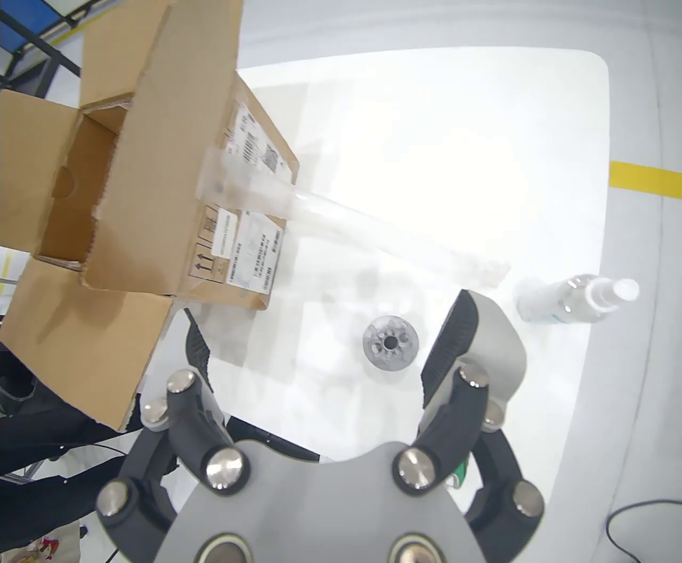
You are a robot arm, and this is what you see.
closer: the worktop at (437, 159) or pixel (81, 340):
pixel (81, 340)
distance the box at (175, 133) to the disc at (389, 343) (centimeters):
26
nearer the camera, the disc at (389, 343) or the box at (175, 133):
box
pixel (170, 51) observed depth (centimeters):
15
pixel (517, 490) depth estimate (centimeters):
6
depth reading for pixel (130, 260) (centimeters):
16
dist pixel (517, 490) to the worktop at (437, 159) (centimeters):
36
